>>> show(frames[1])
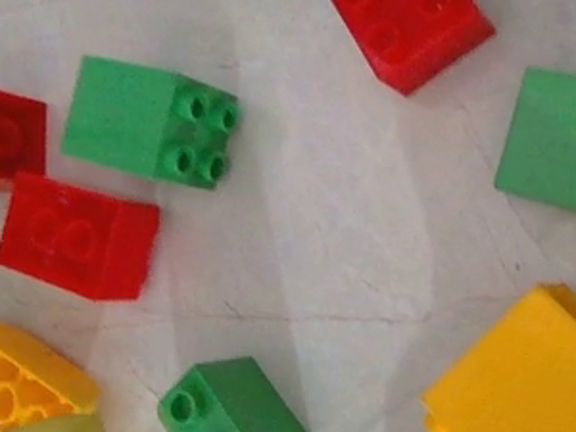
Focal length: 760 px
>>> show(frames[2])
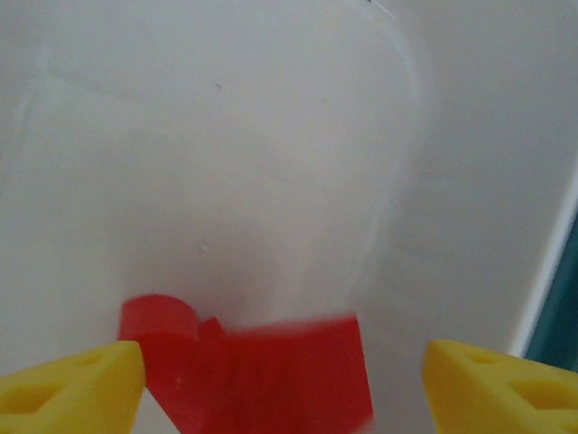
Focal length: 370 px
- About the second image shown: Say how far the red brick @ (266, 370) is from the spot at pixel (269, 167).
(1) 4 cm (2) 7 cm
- (2) 7 cm
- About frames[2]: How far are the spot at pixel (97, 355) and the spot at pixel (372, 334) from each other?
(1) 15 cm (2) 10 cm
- (2) 10 cm
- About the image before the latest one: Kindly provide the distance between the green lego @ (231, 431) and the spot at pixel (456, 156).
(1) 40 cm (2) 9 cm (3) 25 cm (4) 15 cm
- (2) 9 cm
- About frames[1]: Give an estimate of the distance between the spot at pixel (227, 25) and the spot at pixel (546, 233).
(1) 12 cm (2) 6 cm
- (1) 12 cm
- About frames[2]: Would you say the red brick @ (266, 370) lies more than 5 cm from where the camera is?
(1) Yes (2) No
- (1) Yes
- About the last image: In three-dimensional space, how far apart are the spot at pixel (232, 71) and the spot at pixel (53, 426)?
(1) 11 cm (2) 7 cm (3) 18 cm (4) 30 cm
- (1) 11 cm
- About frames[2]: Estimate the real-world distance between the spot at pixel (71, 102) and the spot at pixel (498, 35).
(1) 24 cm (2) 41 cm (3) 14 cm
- (3) 14 cm
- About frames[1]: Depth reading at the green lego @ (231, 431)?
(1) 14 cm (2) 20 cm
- (2) 20 cm
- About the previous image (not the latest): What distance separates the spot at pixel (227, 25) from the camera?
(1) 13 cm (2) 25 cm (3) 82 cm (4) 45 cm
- (2) 25 cm
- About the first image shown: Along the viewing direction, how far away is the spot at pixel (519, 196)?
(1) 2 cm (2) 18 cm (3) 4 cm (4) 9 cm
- (2) 18 cm
